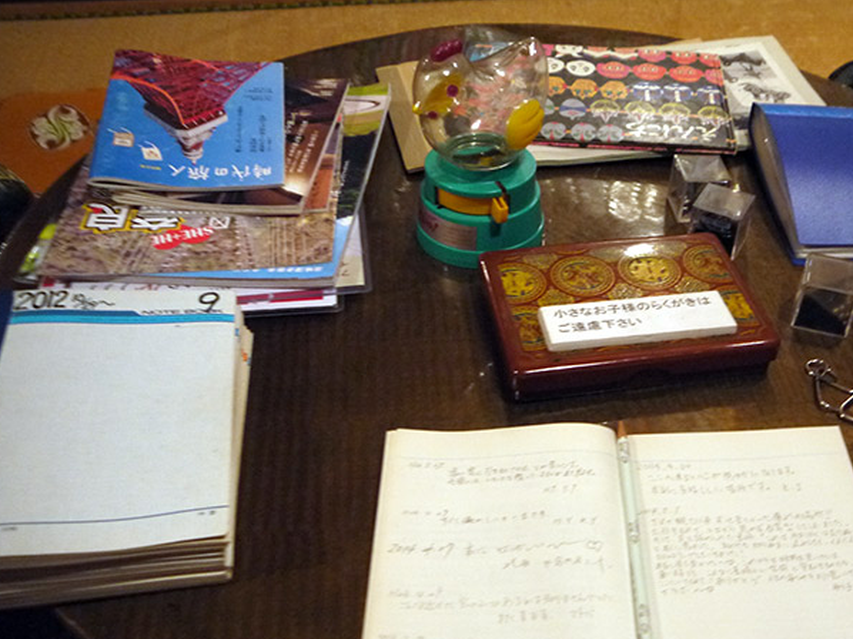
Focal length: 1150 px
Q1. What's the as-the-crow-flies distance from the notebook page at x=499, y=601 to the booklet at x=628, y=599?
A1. 8.8 centimetres.

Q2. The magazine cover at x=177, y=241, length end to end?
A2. 24.9 centimetres.

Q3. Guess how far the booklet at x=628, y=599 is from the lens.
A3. 78.9 centimetres.

